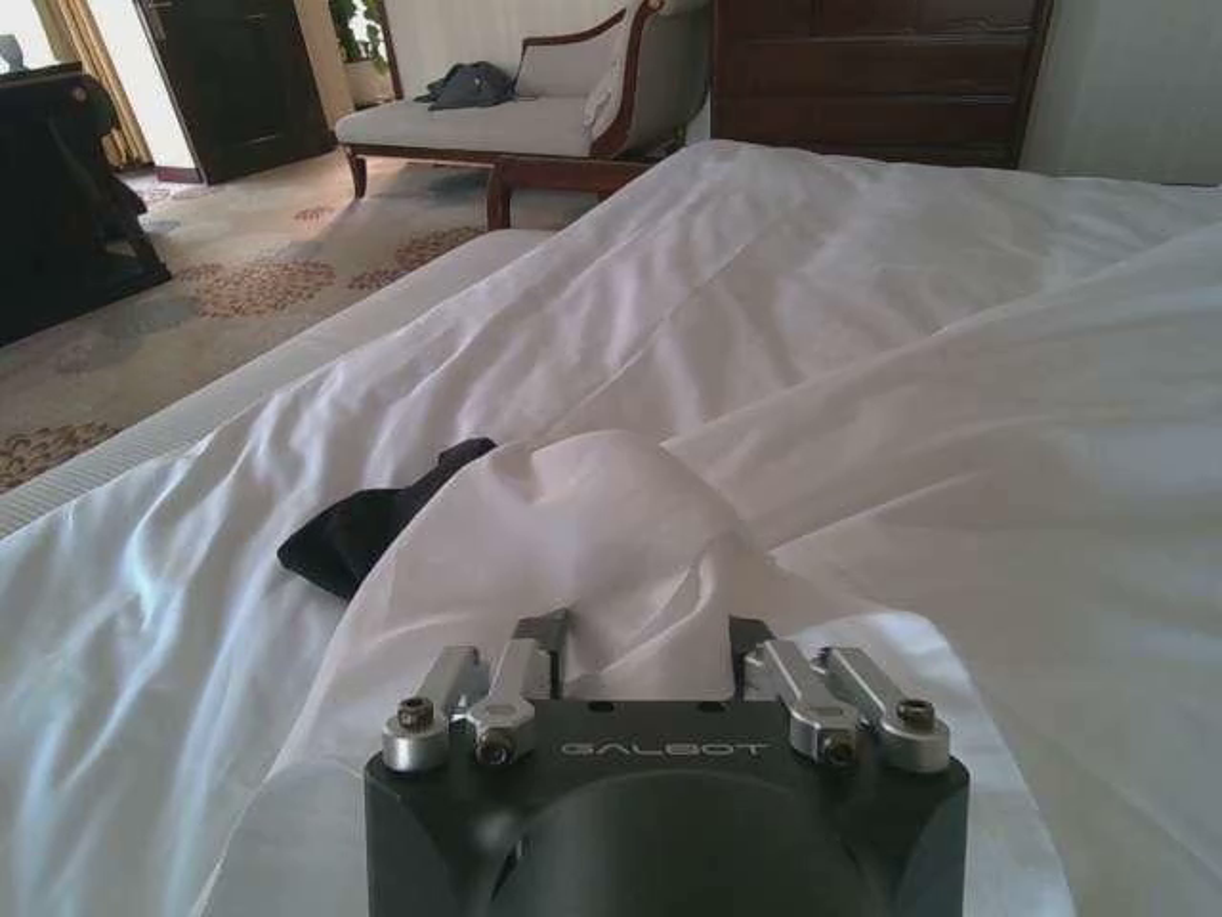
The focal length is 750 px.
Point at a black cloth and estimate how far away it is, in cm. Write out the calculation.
Location: (472, 85)
Edge pixels: (427, 88), (513, 81)
Apparent span = √((513 − 427)² + (88 − 81)²) = 86 px
Real span ≈ 44.6 cm
Depth = focal length × real span ÷ apparent span = 750 × 44.6 ÷ 86 = 389.0 cm
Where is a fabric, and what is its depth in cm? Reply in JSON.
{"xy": [527, 125], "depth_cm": 318.9}
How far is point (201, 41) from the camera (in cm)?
405.5
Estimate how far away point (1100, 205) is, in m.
1.138
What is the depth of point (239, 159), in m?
4.388
